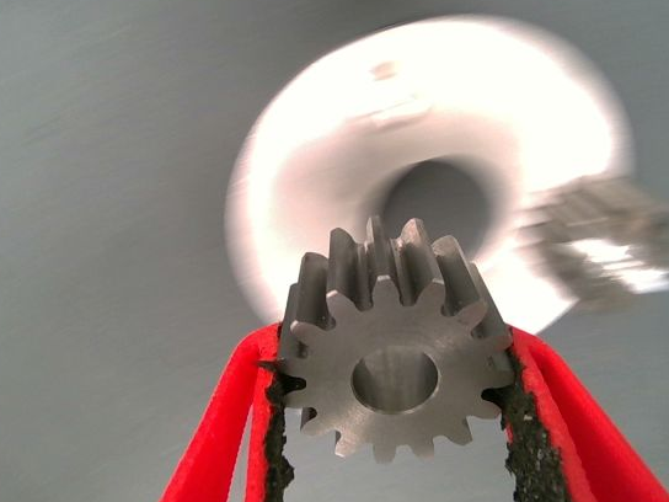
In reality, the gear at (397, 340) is 3.9 cm wide.
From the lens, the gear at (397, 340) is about 8.0 cm away.
